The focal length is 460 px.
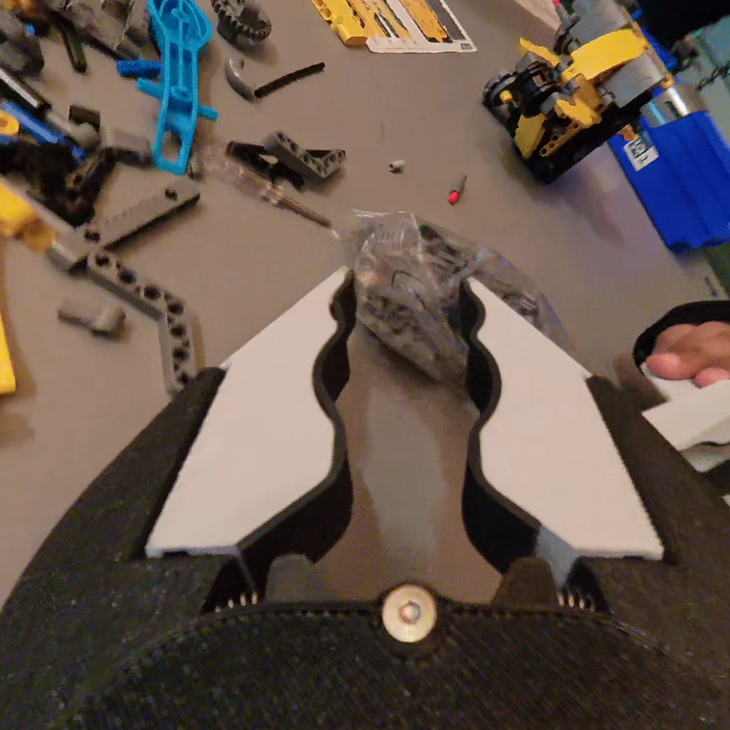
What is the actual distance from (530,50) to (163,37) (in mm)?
240

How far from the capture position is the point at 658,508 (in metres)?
0.065

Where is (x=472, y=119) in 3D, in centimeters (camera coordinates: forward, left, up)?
(35.6, -9.1, 20.6)

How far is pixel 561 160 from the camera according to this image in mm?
368

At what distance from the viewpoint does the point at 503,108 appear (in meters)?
0.404

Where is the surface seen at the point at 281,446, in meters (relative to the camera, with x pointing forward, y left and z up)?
(0.081, 0.013, -0.013)

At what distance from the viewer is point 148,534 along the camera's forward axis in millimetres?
71

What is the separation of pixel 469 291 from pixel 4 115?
0.152 m

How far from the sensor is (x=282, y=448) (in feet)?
0.265

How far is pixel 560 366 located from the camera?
92mm

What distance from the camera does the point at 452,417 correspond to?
0.220 metres

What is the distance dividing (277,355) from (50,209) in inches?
3.87

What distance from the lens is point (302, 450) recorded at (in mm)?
80

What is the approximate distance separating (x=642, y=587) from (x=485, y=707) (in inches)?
1.03
